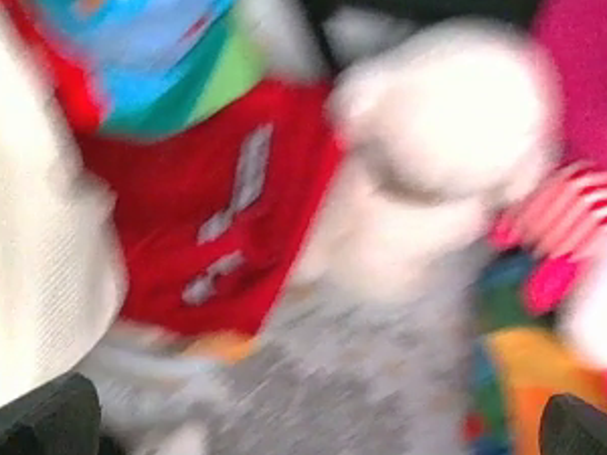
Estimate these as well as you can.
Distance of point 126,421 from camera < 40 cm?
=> no
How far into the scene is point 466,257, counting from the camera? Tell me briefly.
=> Along the camera's viewing axis, point 466,257 is 65.1 cm out.
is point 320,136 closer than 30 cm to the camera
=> no
